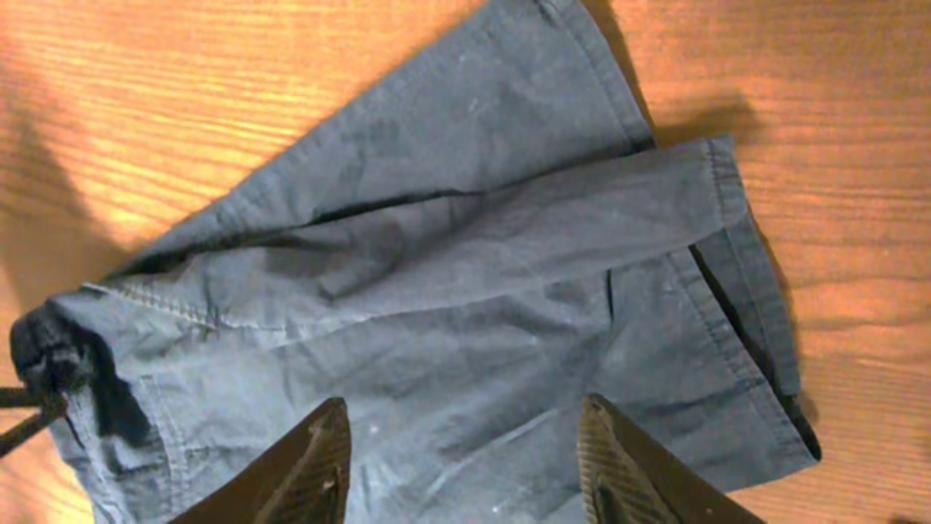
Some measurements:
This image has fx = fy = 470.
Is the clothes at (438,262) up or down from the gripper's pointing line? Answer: down
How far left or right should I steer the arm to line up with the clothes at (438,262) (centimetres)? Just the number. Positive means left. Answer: 1.3
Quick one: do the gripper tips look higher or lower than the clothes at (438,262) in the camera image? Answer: lower
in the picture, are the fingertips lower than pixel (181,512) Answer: no
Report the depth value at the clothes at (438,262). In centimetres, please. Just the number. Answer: 25.1
